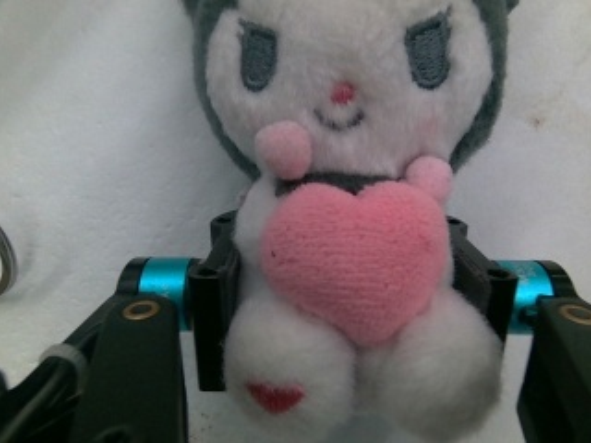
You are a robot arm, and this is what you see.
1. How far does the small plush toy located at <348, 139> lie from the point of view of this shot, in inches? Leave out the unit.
2.6
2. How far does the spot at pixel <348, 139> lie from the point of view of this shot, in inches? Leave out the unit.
2.6
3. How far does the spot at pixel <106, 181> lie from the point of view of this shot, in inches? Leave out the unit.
4.6
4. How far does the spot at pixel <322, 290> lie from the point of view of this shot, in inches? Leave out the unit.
2.5
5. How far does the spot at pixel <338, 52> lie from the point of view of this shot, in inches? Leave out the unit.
2.4
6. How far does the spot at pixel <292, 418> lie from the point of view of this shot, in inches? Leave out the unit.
2.7
